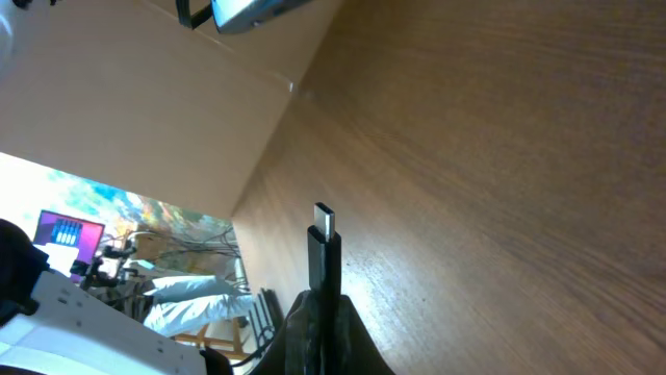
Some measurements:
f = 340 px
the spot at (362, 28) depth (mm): 663
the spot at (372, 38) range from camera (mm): 626
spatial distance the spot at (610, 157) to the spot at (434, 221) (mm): 168
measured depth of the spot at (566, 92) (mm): 310
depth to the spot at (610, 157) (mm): 266
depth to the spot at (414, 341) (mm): 352
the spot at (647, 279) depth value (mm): 227
